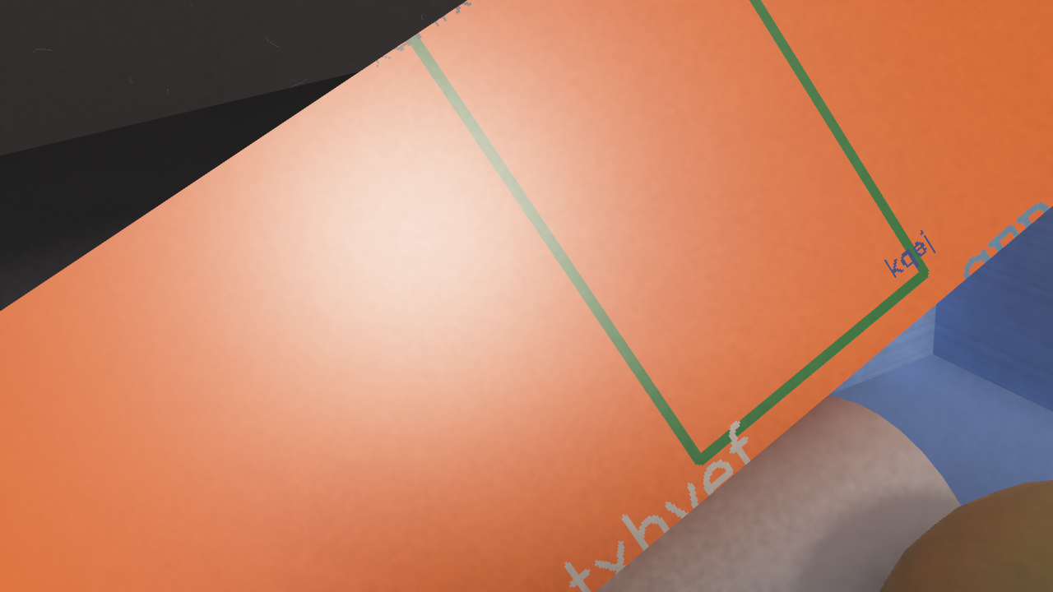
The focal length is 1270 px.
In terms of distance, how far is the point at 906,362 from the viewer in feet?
1.29

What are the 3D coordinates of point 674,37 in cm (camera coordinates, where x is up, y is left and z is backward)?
(3.9, -2.2, -19.1)

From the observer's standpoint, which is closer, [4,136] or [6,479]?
[6,479]

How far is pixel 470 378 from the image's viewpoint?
7.12 inches

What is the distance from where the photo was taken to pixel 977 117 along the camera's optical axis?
0.21 meters

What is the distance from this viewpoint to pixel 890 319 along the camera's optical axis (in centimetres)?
20.2

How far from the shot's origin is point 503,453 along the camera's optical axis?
0.18 m

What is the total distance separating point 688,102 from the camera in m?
0.19

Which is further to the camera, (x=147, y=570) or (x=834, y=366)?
(x=834, y=366)

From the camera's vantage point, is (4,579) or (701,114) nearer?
(4,579)

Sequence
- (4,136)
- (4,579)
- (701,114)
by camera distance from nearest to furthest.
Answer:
(4,579), (701,114), (4,136)

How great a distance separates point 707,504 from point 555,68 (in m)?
0.09

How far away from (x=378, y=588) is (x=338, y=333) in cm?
3.6

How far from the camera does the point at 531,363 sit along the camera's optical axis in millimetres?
184

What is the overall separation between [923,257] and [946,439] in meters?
0.16

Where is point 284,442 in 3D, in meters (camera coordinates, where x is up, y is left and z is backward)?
(-0.020, 0.033, -0.173)

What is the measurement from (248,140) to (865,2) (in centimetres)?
51.8

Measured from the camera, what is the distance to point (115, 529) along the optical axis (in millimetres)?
166

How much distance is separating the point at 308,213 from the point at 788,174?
0.245ft

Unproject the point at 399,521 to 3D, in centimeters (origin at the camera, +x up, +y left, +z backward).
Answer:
(-3.2, 1.8, -17.7)

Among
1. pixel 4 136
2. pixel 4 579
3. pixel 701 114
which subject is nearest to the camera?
pixel 4 579

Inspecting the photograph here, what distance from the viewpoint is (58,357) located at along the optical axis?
16.4 centimetres

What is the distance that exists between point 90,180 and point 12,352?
0.50m
